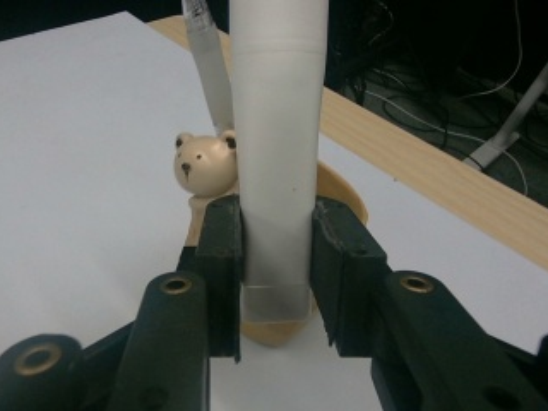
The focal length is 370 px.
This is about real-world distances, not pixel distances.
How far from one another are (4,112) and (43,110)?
0.032 metres

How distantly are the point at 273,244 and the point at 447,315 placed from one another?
0.045 m

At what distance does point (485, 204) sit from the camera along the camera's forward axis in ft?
1.097

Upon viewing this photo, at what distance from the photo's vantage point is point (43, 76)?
1.139 ft

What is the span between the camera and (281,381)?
0.188 metres

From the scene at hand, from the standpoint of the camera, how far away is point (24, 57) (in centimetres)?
36.6

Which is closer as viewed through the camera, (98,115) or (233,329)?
(233,329)

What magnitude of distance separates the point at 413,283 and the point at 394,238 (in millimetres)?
197

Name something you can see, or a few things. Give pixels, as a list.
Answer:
- white marker [279,129]

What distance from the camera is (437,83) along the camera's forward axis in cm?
164.1

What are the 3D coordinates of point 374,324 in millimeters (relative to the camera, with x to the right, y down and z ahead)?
(20, 24, 78)

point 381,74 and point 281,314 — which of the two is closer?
point 281,314

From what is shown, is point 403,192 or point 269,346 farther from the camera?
point 403,192

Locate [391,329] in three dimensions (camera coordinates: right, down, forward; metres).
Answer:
(0.021, 0.022, 0.068)

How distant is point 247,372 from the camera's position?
0.188 metres

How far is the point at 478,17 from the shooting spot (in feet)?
4.563

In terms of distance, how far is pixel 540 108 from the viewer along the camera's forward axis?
179.1 cm

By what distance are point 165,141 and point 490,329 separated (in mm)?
262
